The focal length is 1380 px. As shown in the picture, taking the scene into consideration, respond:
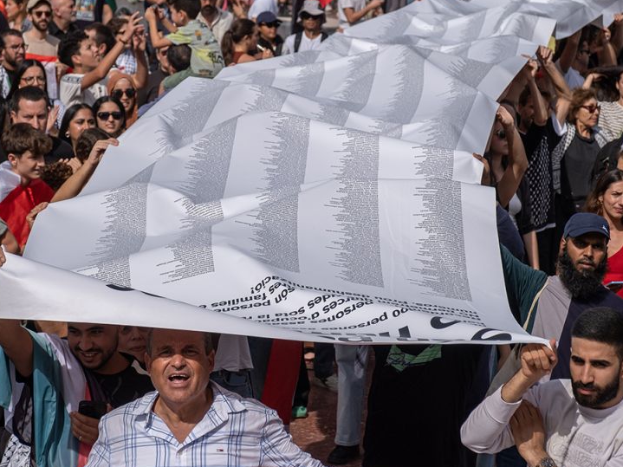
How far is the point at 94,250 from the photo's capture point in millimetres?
4904

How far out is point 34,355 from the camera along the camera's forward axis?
492 cm

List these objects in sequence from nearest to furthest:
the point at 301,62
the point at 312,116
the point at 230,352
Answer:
the point at 230,352 < the point at 312,116 < the point at 301,62

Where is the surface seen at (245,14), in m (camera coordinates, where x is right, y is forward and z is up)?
(-0.76, 15.81, 2.52)

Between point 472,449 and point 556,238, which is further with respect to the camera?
point 556,238

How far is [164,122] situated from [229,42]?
5.00 metres

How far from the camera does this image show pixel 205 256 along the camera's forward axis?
4657 mm

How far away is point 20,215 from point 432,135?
237cm

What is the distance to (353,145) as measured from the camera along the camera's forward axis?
5.83 meters

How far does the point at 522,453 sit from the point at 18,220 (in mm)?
3753

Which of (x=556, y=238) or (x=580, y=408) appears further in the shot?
(x=556, y=238)

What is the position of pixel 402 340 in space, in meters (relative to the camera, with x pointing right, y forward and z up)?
(0.27, 4.15, -0.32)

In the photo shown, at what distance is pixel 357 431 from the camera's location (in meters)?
7.23

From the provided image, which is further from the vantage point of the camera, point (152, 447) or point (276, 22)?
point (276, 22)

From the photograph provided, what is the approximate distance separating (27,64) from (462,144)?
4.68m

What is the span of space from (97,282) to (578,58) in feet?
28.2

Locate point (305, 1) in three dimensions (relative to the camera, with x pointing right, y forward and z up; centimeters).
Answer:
(-6, 1332, 225)

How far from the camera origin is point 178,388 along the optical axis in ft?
13.8

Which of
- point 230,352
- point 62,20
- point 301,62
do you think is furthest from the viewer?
point 62,20

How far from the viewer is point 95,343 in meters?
4.88

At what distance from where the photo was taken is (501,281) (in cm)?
477

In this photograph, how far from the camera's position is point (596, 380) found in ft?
14.5

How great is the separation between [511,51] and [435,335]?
5.06 metres
